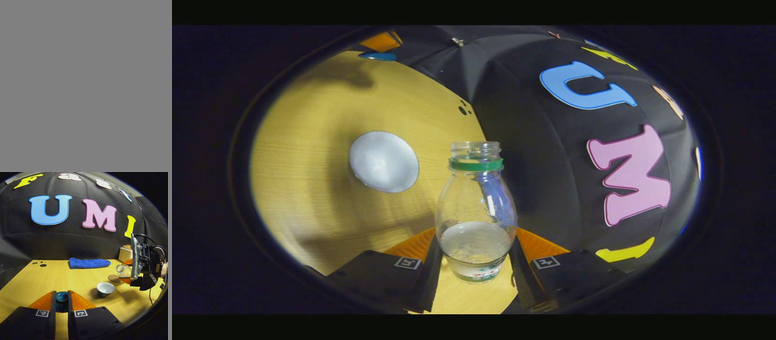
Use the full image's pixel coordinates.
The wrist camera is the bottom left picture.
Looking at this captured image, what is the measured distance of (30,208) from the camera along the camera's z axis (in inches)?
13.15

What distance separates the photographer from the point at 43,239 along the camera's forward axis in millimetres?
495

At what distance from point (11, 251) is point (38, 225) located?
1.142 ft

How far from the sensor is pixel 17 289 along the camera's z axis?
0.194 meters

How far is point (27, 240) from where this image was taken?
1.460 feet

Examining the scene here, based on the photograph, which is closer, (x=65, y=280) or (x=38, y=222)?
(x=65, y=280)

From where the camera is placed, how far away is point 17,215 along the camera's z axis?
311 mm

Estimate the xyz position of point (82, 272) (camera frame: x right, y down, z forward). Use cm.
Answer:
(-0.6, 12.3, 48.3)

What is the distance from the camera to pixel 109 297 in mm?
267

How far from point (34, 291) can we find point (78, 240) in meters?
0.512

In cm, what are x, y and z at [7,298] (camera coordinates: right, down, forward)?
(-26.4, 19.3, 11.4)

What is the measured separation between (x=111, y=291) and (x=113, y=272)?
11.48 inches

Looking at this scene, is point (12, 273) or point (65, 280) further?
point (12, 273)

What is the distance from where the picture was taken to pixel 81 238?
0.594 metres

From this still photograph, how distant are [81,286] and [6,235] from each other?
713 millimetres

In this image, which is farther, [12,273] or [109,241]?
[109,241]

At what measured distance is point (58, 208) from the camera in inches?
16.50
